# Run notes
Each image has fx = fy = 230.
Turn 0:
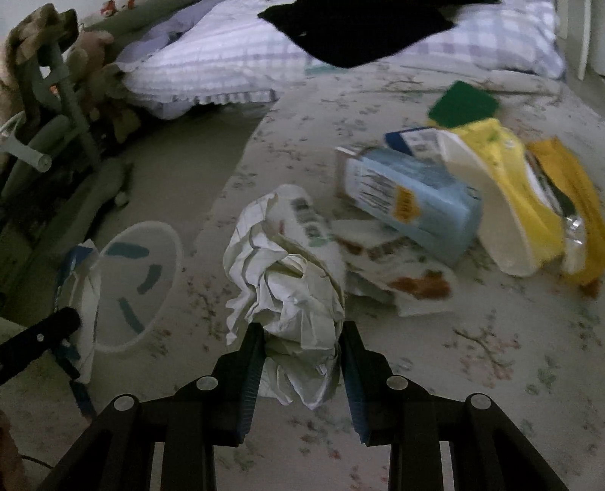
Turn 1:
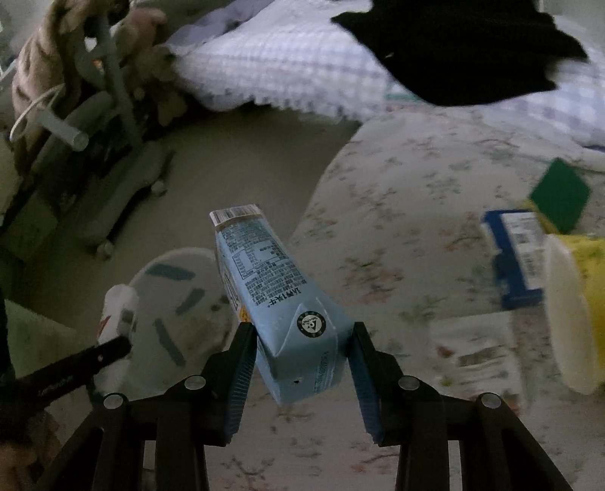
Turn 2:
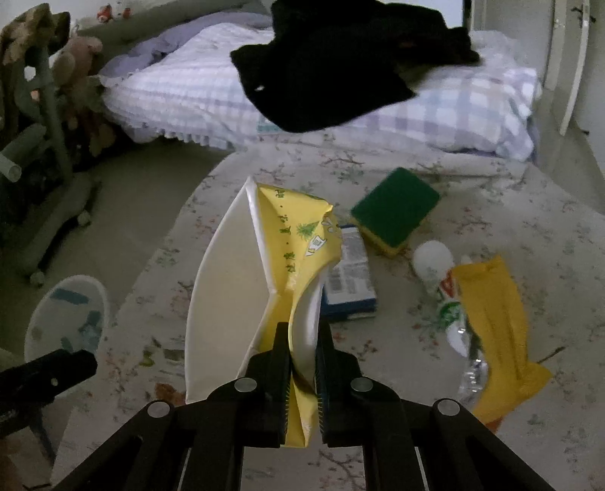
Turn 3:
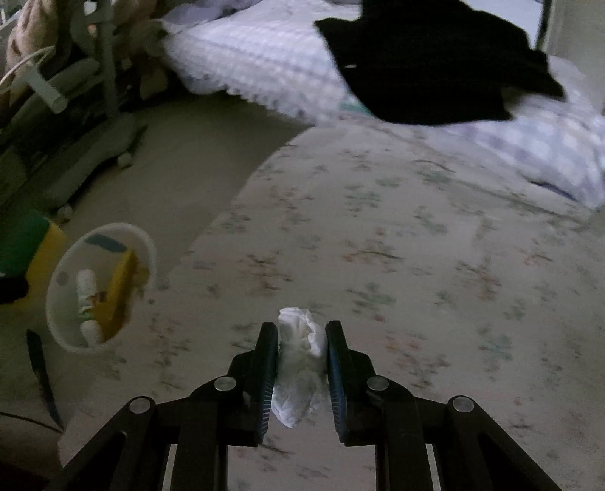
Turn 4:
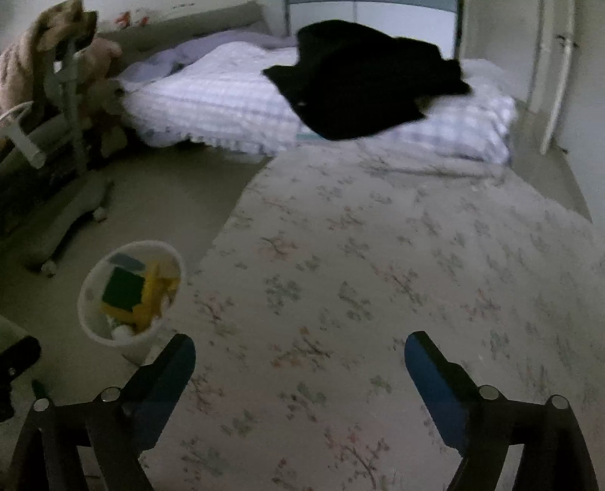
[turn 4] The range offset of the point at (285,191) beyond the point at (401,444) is 21.8cm.
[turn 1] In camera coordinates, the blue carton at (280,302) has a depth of 11.1cm.
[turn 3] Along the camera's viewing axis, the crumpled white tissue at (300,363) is 9.9cm out.
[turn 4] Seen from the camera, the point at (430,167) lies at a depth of 37.1cm.
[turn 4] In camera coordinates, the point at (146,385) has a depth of 6.5cm.
